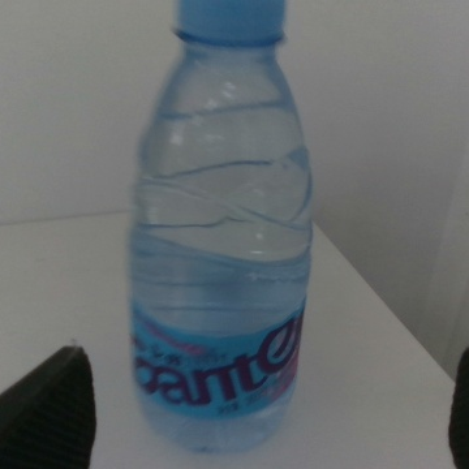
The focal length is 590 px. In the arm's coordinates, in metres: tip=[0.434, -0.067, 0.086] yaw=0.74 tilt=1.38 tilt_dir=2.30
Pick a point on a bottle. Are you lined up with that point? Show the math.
Bottle: pixel (190, 388)
Where the gripper would land if lowered straight down: below the image
Offset right in the image ≈ -0.020 m
Offset up in the image ≈ 0.057 m
Image right, in the arm's axes = (cos(yaw), sin(yaw)) = (cos(0.74), sin(0.74)) = (0.738, 0.674)
Image up, in the arm's axes = (-sin(yaw), cos(yaw)) = (-0.674, 0.738)
Move = offset right × image right + offset up × image up = -0.020 × (0.738, 0.674) + 0.057 × (-0.674, 0.738) = (-0.053, 0.029) m
Goal = tip + move = (0.434, -0.067) + (-0.053, 0.029) = (0.381, -0.038) m
Length of the move = √((-0.053)² + 0.029²) = 0.060 m
Lined up (within 0.02 m)? 0.060 ≥ 0.02, so no
